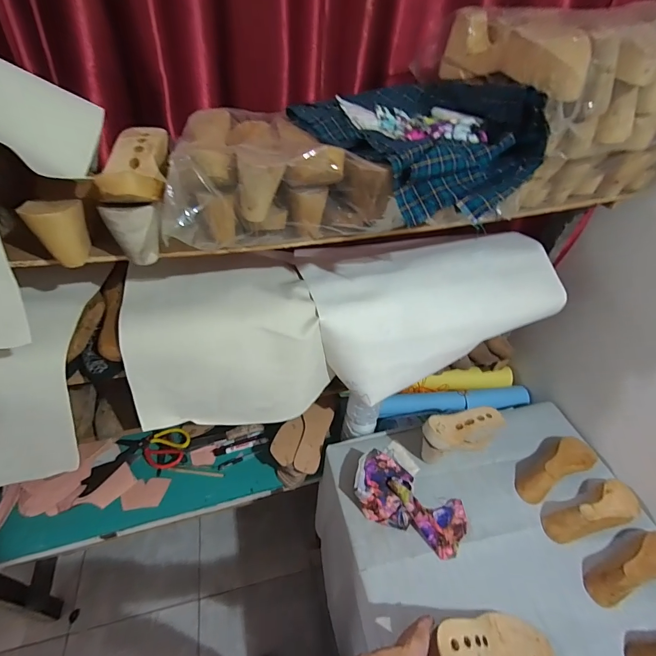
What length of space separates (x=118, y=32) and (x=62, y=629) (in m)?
1.742

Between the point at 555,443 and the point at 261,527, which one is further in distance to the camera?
the point at 261,527

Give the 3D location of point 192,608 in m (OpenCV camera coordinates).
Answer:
(-0.483, 1.002, 1.268)

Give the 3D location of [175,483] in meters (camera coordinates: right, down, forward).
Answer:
(-0.403, 0.411, 0.935)

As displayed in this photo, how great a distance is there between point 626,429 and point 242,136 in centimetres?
113.8

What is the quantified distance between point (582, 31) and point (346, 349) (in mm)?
580

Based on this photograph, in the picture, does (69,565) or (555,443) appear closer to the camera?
(555,443)

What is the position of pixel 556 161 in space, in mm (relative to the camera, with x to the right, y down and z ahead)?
(370, -269, 574)

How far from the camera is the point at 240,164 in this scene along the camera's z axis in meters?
0.438

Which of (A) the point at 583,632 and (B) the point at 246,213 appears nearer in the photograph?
(B) the point at 246,213

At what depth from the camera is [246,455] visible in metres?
1.000

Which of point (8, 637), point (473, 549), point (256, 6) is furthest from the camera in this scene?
point (8, 637)

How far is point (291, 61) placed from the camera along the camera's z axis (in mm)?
682

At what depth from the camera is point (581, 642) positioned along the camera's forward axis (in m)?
0.664

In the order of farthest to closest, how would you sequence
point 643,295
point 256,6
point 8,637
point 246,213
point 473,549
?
point 8,637 → point 643,295 → point 473,549 → point 256,6 → point 246,213

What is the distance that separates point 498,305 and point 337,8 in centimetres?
70.3

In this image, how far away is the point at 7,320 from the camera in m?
0.391

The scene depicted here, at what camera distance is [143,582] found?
1316 millimetres

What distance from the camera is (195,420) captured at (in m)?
0.698

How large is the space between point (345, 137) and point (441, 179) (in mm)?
185

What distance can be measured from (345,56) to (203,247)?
539mm

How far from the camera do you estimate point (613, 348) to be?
94.7cm

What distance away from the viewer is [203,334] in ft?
2.107
